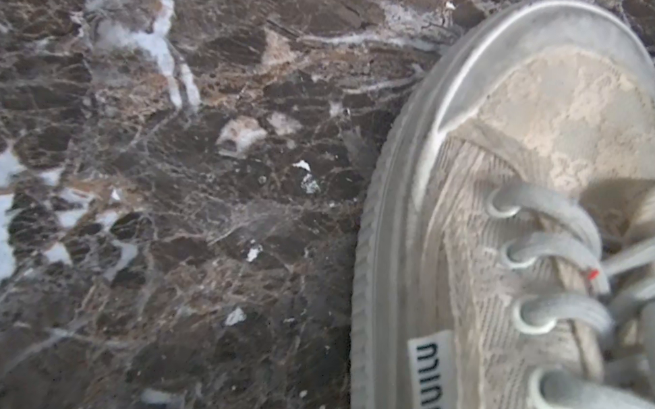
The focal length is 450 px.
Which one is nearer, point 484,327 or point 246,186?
point 484,327

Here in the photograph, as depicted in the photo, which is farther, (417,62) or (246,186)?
(417,62)

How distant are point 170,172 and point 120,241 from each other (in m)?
0.03

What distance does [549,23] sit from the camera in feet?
0.45

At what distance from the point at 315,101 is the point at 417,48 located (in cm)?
5.0

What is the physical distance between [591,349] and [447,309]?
30mm

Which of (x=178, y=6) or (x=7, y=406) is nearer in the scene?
(x=7, y=406)

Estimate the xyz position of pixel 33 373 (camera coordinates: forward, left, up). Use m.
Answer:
(0.136, 0.077, -0.044)

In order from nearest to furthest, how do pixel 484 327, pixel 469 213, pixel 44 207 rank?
pixel 484 327 < pixel 469 213 < pixel 44 207

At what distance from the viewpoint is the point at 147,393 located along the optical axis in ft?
0.45

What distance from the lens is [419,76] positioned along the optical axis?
0.19 m

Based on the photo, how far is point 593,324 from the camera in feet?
0.27

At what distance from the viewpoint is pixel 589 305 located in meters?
0.08

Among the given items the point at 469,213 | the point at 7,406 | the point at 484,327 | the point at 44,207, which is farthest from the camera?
the point at 44,207

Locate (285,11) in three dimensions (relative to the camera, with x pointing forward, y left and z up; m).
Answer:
(0.191, 0.013, 0.067)

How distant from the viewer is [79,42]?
0.575 ft

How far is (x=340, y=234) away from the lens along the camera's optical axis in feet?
0.52

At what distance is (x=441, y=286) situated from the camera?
0.10 m

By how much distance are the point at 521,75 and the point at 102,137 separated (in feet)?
0.43

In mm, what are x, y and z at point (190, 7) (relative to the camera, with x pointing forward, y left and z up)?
(186, 46, 64)

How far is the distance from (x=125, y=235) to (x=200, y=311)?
0.102 ft

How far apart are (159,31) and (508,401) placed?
163 mm

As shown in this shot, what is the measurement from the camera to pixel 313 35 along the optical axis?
188 millimetres
